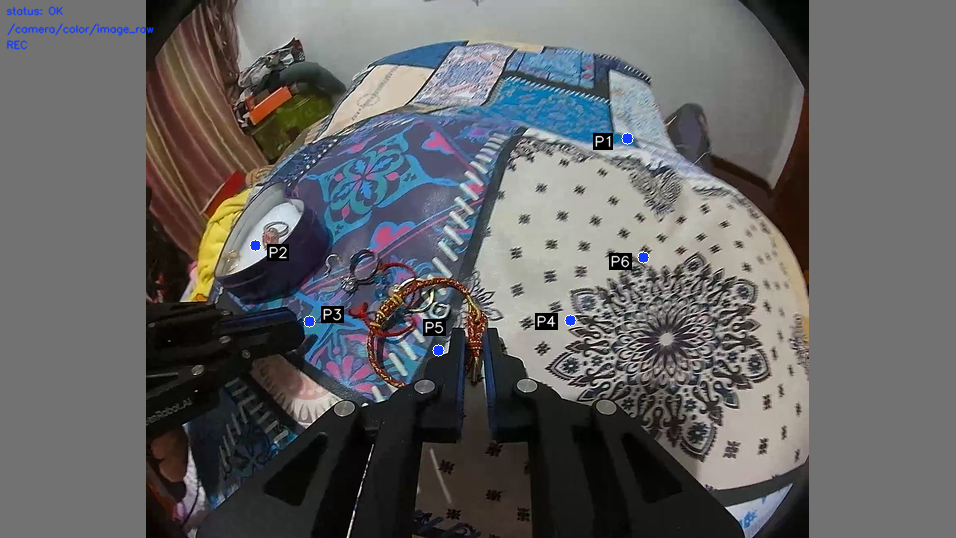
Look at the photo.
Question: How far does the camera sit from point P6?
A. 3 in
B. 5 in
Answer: B.

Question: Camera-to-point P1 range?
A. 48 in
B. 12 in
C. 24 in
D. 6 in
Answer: B.

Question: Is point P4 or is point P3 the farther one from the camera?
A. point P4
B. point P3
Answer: B.

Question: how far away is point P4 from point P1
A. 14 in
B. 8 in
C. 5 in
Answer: A.

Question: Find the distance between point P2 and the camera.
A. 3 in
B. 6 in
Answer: B.

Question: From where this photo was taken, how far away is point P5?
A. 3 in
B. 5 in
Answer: B.

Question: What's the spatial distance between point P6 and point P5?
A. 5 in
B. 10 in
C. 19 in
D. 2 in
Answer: A.

